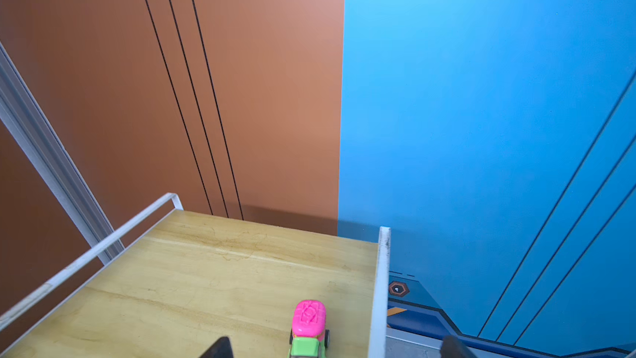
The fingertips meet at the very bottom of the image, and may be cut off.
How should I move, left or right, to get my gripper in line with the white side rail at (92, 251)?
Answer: Left
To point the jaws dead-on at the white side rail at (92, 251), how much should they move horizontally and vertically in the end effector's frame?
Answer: Left: 0.241 m and down: 0.063 m
